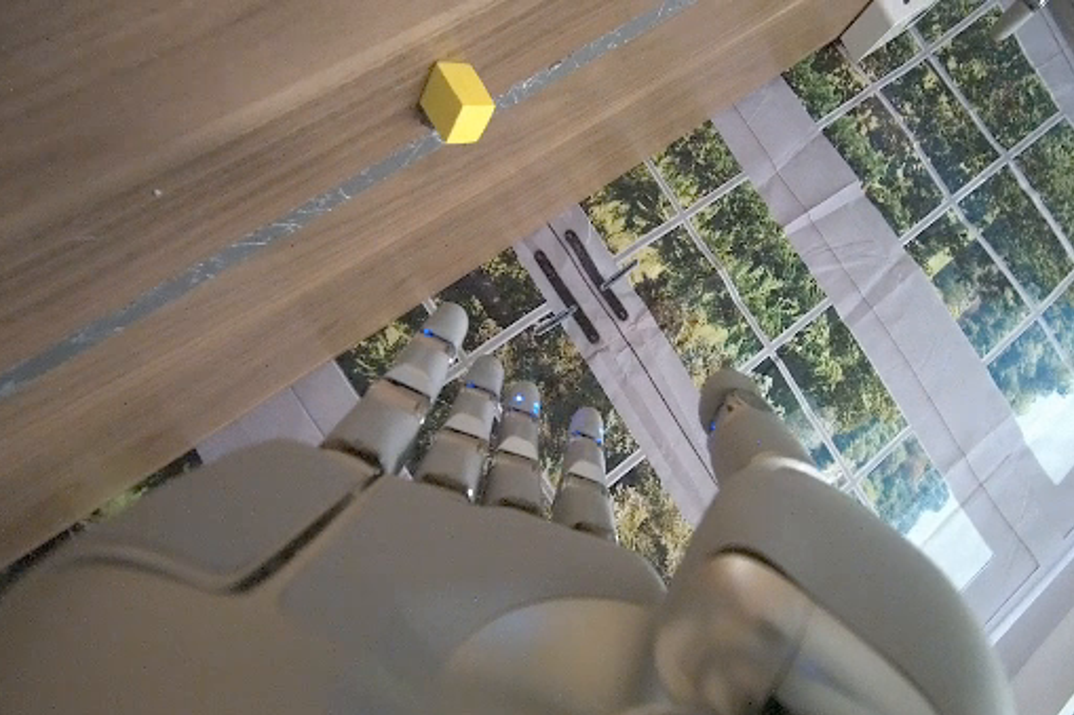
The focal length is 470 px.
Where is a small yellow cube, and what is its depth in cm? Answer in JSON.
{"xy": [456, 102], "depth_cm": 24.3}
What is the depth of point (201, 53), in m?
0.17
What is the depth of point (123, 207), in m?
0.20
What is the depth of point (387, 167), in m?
0.29
